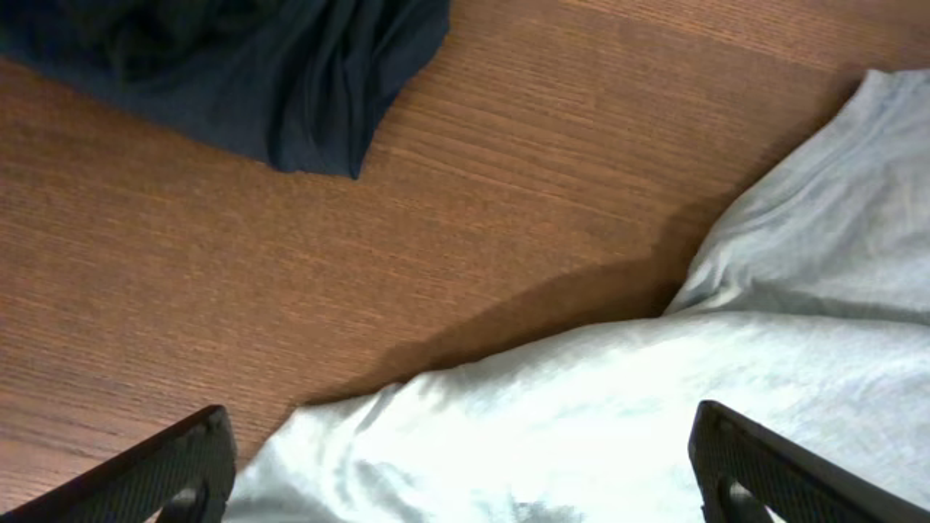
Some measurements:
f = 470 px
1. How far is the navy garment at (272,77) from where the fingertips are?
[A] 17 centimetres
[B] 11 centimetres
[A] 17 centimetres
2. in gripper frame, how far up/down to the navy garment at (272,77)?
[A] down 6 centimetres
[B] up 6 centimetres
[B] up 6 centimetres
